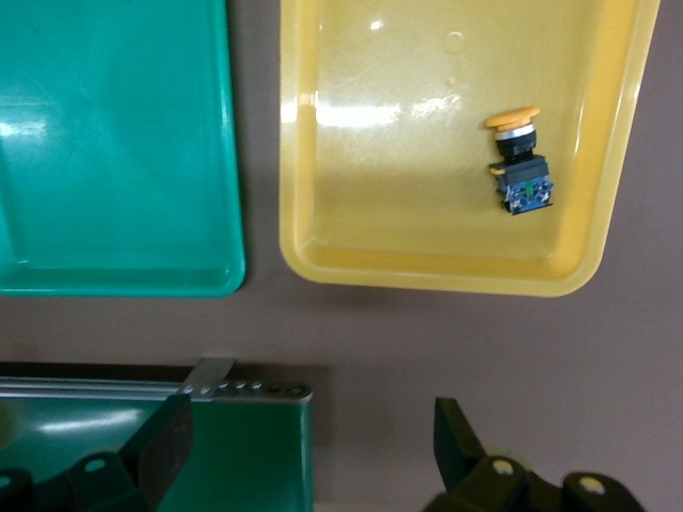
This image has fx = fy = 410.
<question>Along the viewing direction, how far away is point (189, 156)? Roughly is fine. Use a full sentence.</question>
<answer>The camera is separated from point (189, 156) by 36 cm.</answer>
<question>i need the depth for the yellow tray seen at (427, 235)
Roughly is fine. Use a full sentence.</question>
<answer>Seen from the camera, the yellow tray seen at (427, 235) lies at a depth of 36 cm.</answer>
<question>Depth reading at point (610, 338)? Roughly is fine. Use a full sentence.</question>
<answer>The camera's distance to point (610, 338) comes out to 38 cm.</answer>
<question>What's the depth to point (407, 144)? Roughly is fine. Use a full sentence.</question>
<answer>Along the camera's viewing axis, point (407, 144) is 34 cm out.</answer>
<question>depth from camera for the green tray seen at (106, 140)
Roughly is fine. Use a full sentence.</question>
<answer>By my estimate, the green tray seen at (106, 140) is 36 cm from the camera.</answer>
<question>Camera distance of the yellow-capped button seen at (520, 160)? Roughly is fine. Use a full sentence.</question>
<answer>The photo places the yellow-capped button seen at (520, 160) at a depth of 32 cm.</answer>
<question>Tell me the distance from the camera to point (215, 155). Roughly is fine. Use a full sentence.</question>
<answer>The range from the camera to point (215, 155) is 36 cm.</answer>
